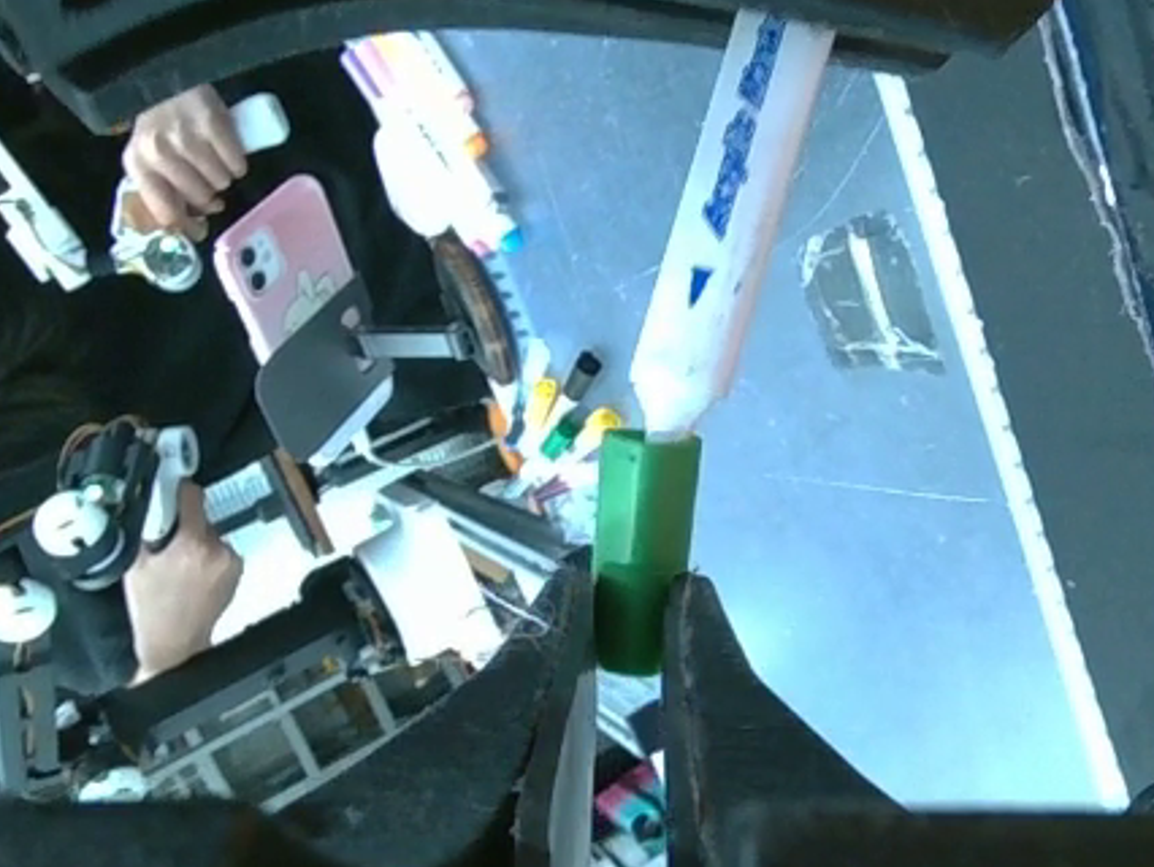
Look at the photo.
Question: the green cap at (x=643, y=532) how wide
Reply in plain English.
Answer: About 12 mm, judging by the image.

